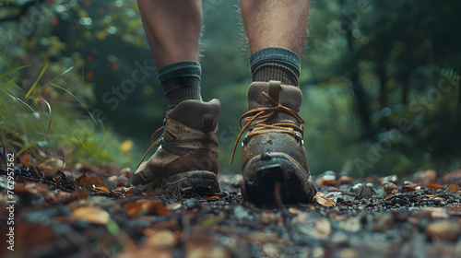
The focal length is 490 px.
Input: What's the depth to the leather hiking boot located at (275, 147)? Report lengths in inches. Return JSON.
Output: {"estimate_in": 31.0}
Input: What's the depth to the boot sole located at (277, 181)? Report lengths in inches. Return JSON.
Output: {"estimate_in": 29.1}
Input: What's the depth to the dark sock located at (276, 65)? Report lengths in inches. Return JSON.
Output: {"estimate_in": 34.8}
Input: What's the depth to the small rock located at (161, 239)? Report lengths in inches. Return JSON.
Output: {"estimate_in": 20.7}
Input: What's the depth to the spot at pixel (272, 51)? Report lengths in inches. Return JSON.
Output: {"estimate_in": 34.8}
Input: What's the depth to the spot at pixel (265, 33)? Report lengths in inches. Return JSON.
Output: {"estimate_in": 35.5}
